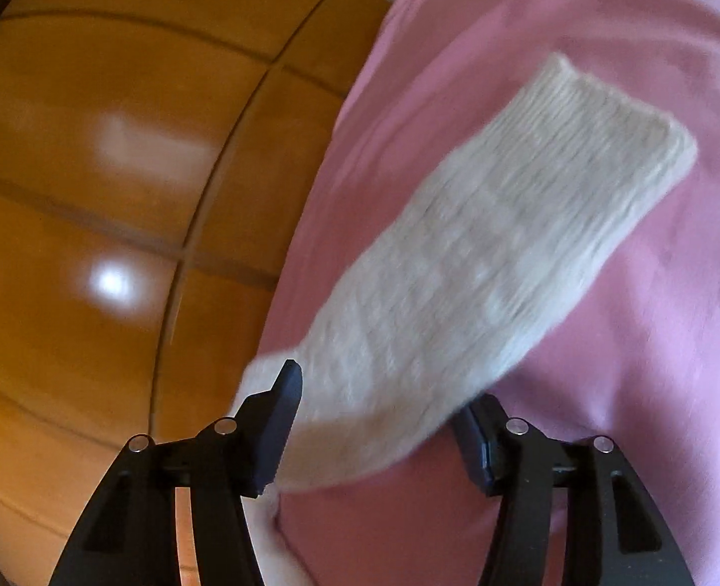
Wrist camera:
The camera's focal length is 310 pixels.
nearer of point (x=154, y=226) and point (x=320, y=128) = point (x=154, y=226)
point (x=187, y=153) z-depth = 369 millimetres
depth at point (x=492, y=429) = 74 millimetres
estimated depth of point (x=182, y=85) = 343 millimetres
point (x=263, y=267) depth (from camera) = 446 millimetres
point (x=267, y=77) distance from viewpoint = 403 millimetres
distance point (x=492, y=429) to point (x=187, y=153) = 475 millimetres
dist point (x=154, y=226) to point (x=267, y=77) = 293 millimetres
